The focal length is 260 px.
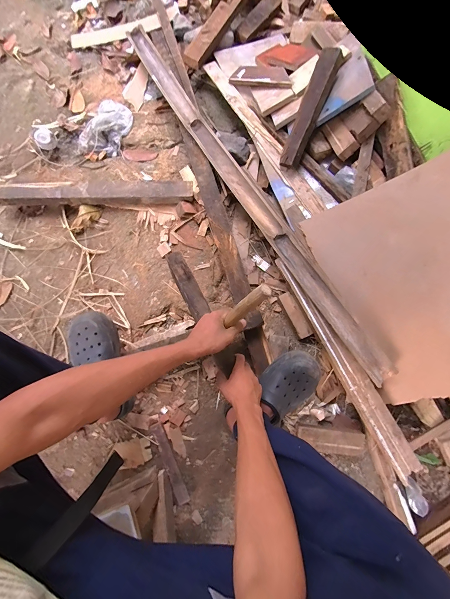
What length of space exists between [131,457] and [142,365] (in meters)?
0.490

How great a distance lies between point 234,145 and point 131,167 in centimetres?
37.9

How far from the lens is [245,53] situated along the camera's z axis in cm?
99.5

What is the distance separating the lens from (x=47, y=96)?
1025mm

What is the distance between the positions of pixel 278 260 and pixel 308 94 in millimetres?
491

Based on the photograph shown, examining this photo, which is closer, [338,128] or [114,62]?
[338,128]

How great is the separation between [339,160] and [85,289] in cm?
90.3

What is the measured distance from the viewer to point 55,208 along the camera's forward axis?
871 millimetres

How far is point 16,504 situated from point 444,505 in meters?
0.943

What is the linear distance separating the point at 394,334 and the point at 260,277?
40.1 cm

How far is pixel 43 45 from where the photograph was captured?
3.616 ft

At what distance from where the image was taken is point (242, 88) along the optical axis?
0.941m

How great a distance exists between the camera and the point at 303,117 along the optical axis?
777 mm

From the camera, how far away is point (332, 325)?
69.9 cm

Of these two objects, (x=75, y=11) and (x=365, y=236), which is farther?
(x=75, y=11)

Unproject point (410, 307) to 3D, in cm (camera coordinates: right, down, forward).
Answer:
(46.2, 2.1, 64.8)

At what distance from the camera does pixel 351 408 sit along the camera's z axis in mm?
742

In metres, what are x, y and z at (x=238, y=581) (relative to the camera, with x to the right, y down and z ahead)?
(0.014, 0.302, 0.279)

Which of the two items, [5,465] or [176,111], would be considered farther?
[176,111]

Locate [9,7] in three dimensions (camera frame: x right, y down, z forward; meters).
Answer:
(-0.950, -1.288, 1.148)

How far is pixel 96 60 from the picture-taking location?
1.083 m

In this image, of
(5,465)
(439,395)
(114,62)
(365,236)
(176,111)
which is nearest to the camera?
(5,465)

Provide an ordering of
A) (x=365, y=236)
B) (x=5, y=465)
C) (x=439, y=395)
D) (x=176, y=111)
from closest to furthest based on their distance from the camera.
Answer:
(x=5, y=465) → (x=439, y=395) → (x=365, y=236) → (x=176, y=111)
